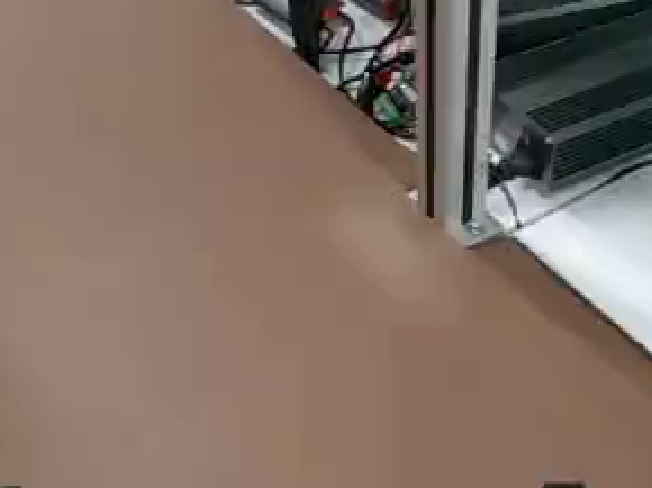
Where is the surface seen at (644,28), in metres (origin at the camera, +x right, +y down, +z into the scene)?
(0.284, -0.193, 0.760)

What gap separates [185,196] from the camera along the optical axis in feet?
2.339

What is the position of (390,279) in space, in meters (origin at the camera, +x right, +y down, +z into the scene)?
(0.046, 0.025, 0.630)

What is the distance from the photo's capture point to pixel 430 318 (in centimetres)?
60.3

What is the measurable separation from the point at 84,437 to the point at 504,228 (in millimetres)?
333

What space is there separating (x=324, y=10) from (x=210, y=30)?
4.84 inches

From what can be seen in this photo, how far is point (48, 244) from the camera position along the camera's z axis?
68.4 cm

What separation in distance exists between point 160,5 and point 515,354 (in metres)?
0.592

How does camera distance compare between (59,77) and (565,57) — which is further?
(59,77)

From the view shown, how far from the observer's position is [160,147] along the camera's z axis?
0.763m

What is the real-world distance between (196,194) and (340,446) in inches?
10.54

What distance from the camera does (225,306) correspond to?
2.046 feet

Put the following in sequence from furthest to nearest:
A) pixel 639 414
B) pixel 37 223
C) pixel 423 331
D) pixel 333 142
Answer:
pixel 333 142
pixel 37 223
pixel 423 331
pixel 639 414

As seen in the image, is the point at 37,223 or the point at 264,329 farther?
the point at 37,223

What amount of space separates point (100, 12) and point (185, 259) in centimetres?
42.3

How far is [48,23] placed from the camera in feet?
3.083

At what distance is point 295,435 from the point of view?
544mm

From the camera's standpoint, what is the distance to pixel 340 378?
1.873ft

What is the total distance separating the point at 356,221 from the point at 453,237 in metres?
0.076

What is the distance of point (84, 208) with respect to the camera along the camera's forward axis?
71.2cm

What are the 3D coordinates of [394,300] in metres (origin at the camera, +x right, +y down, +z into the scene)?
(0.048, 0.039, 0.617)

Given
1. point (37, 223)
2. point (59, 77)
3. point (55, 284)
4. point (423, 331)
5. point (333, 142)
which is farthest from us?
point (59, 77)

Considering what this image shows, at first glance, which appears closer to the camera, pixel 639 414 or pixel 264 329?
pixel 639 414
